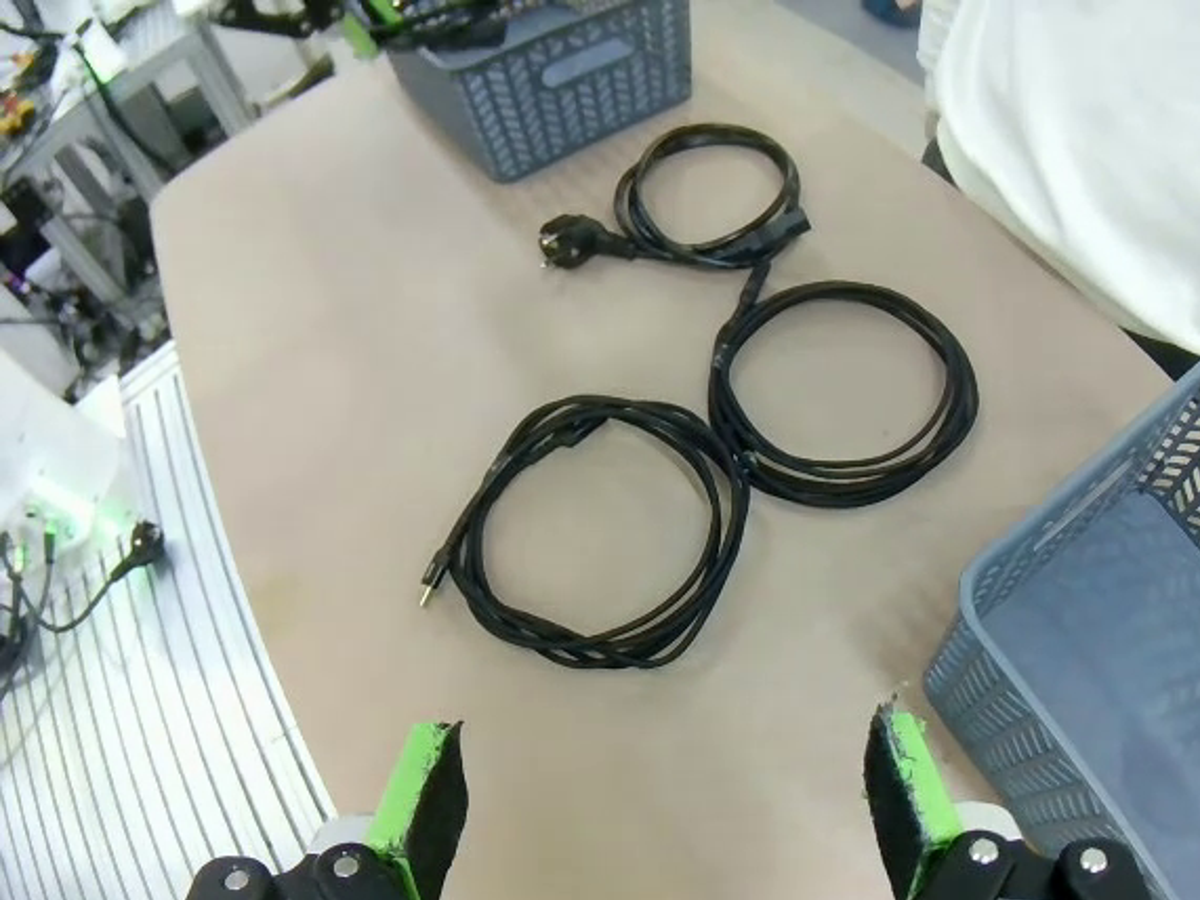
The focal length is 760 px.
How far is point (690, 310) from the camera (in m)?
0.502
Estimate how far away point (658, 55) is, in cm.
55.0
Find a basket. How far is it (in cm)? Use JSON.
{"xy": [1138, 673], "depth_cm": 36.6}
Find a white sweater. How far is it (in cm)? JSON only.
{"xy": [1156, 141], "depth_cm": 36.1}
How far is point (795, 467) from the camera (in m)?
0.434
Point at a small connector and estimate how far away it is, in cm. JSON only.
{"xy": [572, 240], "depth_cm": 50.5}
